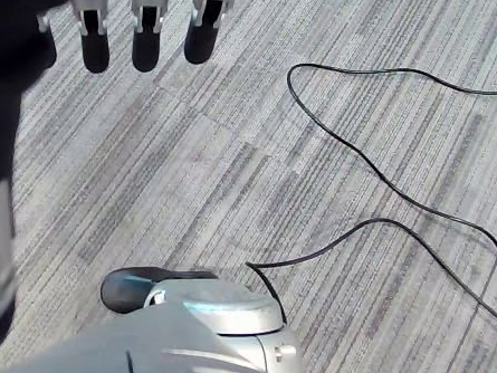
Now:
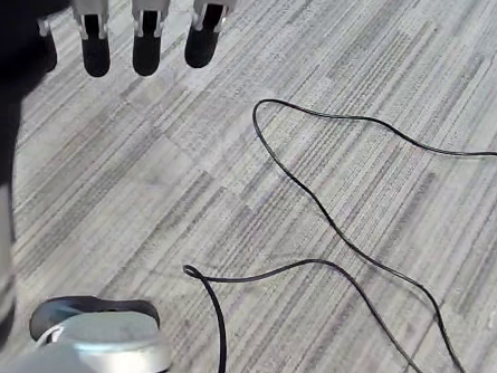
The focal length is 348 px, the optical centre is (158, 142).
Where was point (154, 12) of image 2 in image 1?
on the gripper
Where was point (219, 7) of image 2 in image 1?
on the gripper
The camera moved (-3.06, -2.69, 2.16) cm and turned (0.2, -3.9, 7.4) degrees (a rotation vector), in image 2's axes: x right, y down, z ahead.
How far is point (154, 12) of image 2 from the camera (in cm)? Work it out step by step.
In image 1: it moves with the camera, so can't triangulate
Depth by eye ≈ 16.4 cm
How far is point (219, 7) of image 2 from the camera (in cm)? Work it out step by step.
In image 1: it moves with the camera, so can't triangulate
Depth by eye ≈ 16.5 cm
